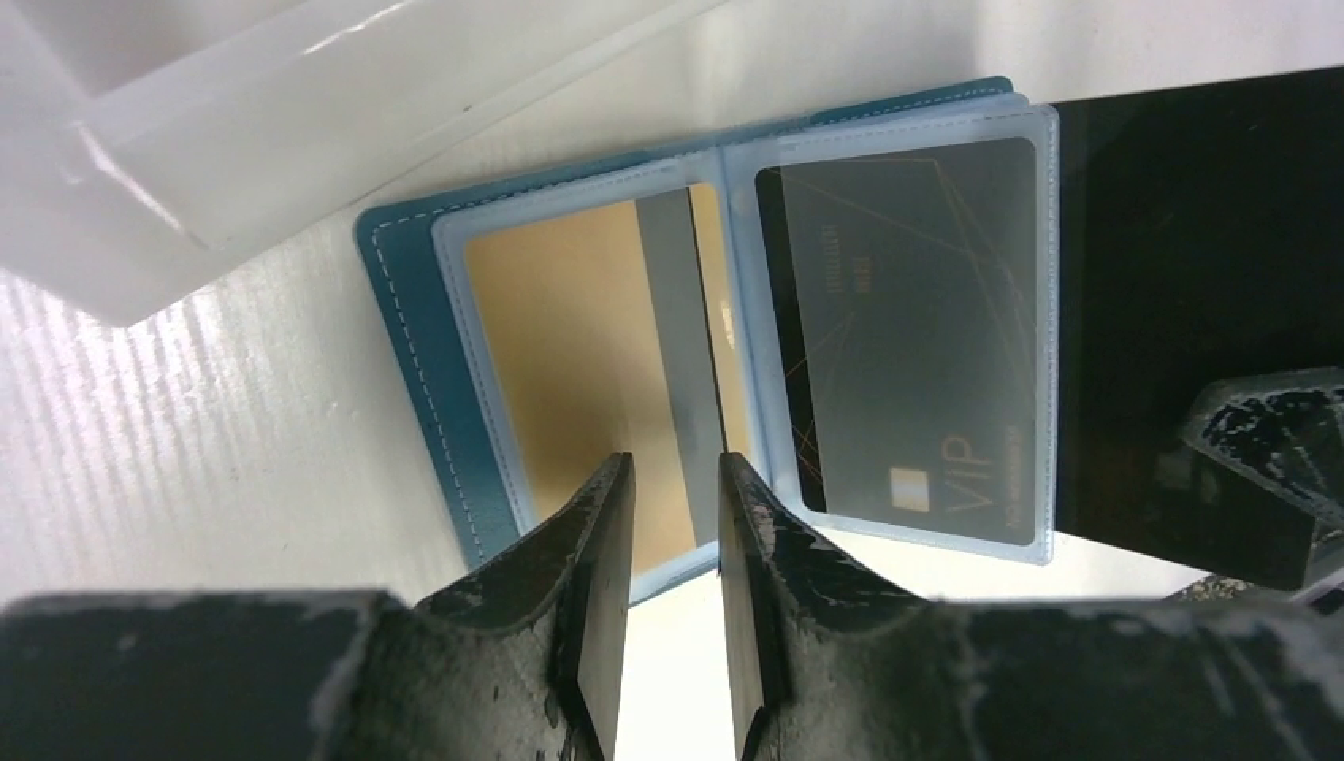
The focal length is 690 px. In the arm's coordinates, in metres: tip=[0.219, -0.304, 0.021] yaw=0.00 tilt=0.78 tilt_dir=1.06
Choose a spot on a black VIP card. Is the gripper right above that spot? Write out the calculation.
Black VIP card: at (902, 241)
Spot straight below the gripper: (658, 457)
Gap right in the image ≈ 0.038 m
Gap up in the image ≈ 0.048 m
Image right, in the arm's axes = (cos(yaw), sin(yaw)) = (cos(0.00), sin(0.00)) = (1.000, 0.000)
Image up, in the arm's axes = (-sin(yaw), cos(yaw)) = (0.000, 1.000)
Move = gap right · image right + gap up · image up = 0.038 · (1.000, 0.000) + 0.048 · (0.000, 1.000) = (0.038, 0.048) m
Target = tip + move = (0.219, -0.304) + (0.038, 0.048) = (0.257, -0.256) m
Distance to move = √(0.038² + 0.048²) = 0.061 m
Lined up (within 0.02 m)? 0.061 ≥ 0.02, so no
